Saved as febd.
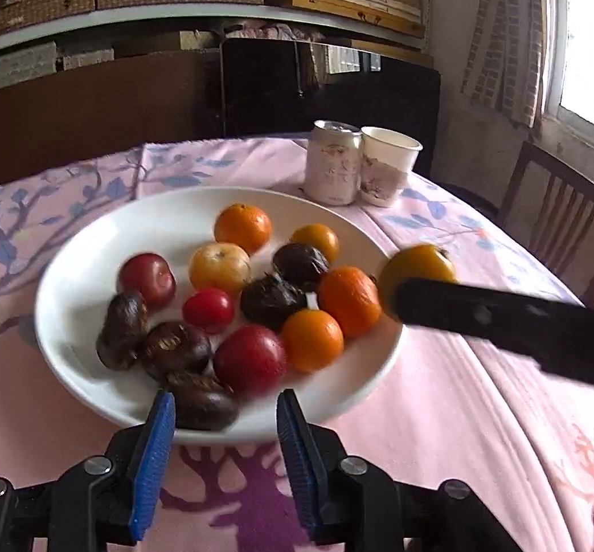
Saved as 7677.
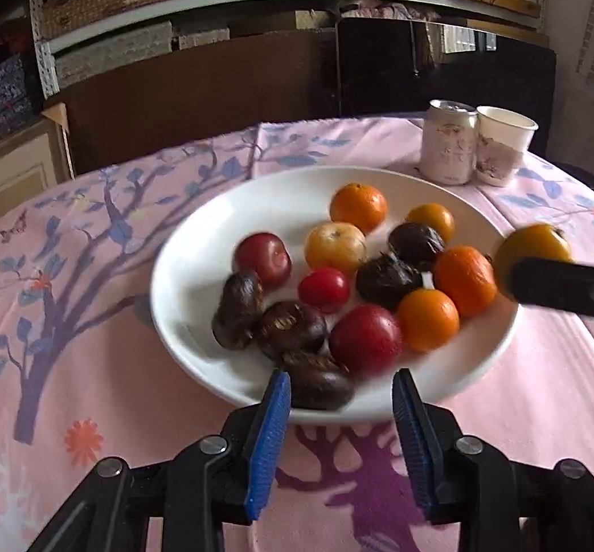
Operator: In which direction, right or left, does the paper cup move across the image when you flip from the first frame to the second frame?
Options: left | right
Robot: right
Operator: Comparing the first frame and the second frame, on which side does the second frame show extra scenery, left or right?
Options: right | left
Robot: left
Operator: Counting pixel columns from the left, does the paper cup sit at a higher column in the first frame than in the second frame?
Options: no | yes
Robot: no
